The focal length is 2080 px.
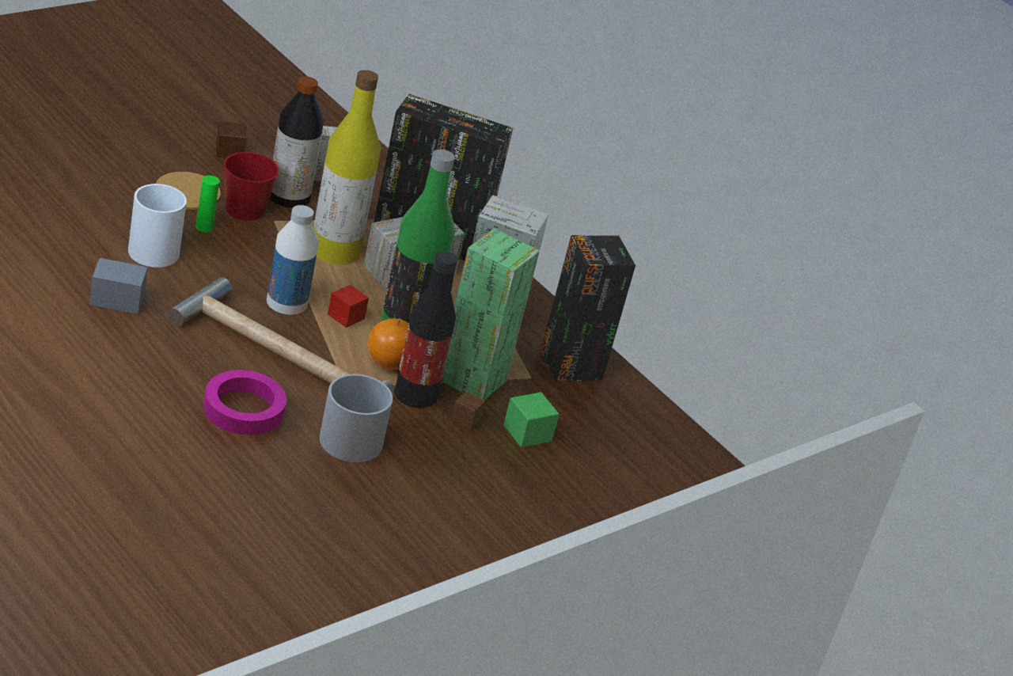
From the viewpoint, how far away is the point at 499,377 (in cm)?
289.2

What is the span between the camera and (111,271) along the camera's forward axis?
9.398 ft

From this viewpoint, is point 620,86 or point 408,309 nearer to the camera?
point 408,309

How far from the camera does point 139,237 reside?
2.953 meters

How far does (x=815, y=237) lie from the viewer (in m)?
4.922

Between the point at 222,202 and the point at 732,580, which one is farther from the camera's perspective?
the point at 222,202

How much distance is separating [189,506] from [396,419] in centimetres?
34.5

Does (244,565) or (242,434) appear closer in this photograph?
(244,565)

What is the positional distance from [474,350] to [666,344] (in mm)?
1643

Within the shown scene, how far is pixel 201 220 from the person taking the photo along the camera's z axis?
306.3cm

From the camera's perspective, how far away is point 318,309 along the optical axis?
9.761 ft

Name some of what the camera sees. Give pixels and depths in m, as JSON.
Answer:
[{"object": "block", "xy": [230, 138], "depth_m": 3.228}, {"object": "box", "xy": [587, 307], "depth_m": 2.881}]

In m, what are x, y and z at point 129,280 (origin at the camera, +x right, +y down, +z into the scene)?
(-0.518, -0.079, 2.855)

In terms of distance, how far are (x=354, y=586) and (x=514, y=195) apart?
2367mm

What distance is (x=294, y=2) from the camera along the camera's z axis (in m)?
5.344

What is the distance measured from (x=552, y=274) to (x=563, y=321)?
1655 mm

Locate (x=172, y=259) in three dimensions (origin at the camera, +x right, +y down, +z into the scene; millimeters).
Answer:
(-481, -113, 2985)

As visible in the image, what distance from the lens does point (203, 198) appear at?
9.976 ft
